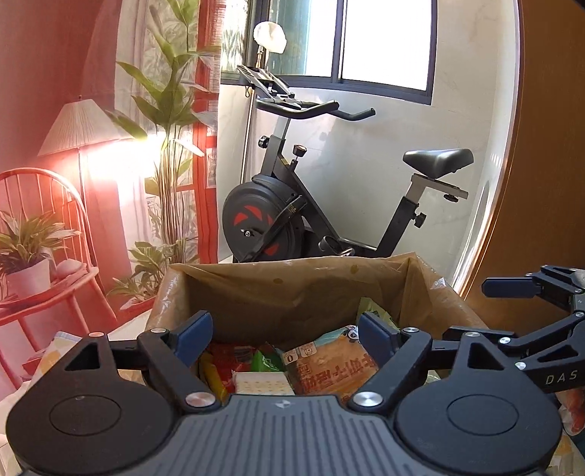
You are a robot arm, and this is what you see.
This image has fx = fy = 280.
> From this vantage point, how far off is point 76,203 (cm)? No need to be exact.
58 cm
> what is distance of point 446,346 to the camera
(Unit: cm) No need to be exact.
9 cm
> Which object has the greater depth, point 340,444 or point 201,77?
point 201,77
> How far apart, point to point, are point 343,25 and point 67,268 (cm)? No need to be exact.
157 cm
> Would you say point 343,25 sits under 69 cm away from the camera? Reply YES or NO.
NO
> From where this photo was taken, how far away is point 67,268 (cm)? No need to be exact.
60 cm
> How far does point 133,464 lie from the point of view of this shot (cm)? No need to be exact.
3 cm
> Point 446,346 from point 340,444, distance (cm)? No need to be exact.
6 cm
